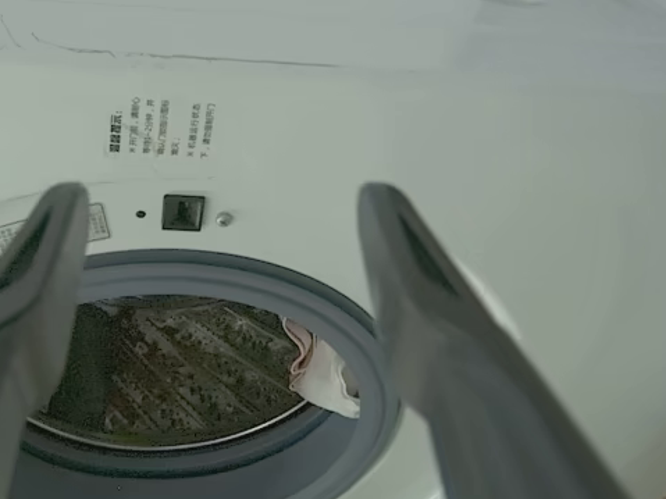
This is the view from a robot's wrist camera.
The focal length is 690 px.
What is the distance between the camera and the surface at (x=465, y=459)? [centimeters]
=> 8.1 cm
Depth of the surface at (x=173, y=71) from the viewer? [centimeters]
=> 28.0 cm
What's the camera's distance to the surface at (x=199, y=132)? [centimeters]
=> 30.4 cm
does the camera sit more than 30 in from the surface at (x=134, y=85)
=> No
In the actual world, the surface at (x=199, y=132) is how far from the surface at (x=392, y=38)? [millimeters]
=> 107 mm
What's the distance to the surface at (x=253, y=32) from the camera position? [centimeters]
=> 30.9 cm
